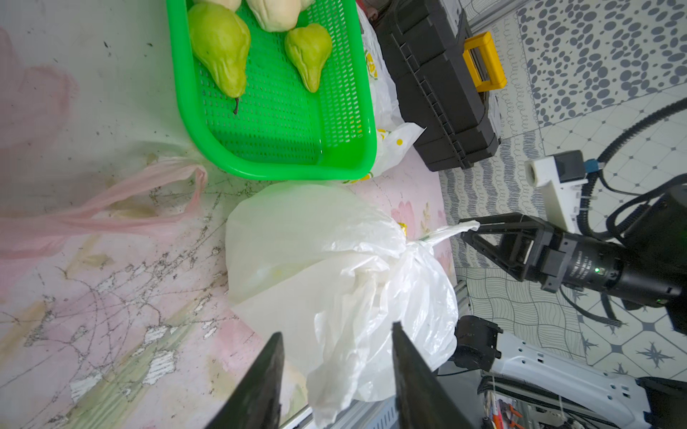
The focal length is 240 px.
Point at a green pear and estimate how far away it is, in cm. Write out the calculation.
Position in the image: (308, 40)
Endpoints: (295, 66), (332, 44)
Apparent size = √((332 - 295)² + (66 - 44)²) = 43 px
True size ≈ 6.6 cm
Depth = focal length × true size / apparent size = 240 × 6.6 / 43 = 36.8 cm
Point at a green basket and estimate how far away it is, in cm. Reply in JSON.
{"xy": [297, 134], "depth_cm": 39.0}
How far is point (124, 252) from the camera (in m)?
0.232
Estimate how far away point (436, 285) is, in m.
0.214
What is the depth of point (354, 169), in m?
0.340
